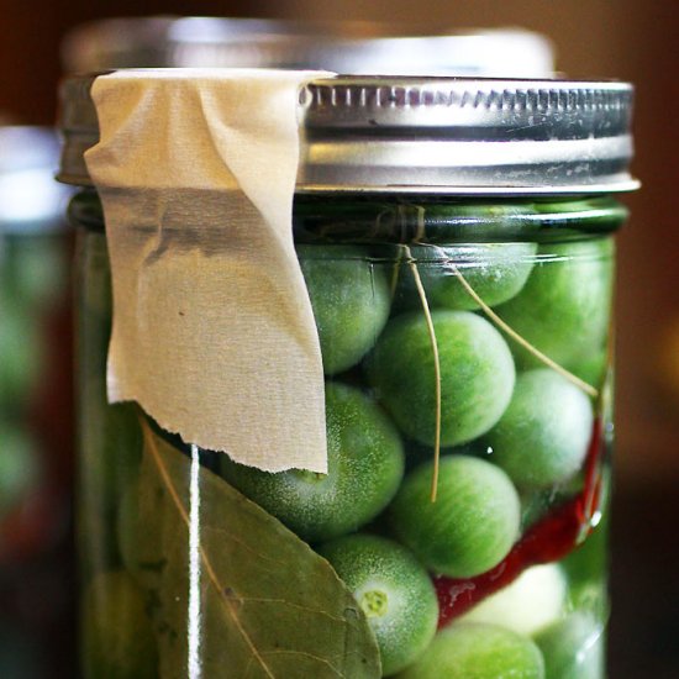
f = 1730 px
Looking through the camera, the red chili pepper at (530, 543) is about 28.6 centimeters away.
Looking through the camera, the metal jar lid at (436, 135) is about 26.9 centimeters away.
Looking through the camera, point (185, 210) is about 27.2 centimeters away.
Looking through the camera, point (262, 205) is about 26.3 centimeters away.
Looking through the camera, point (195, 285) is about 27.5 centimeters away.
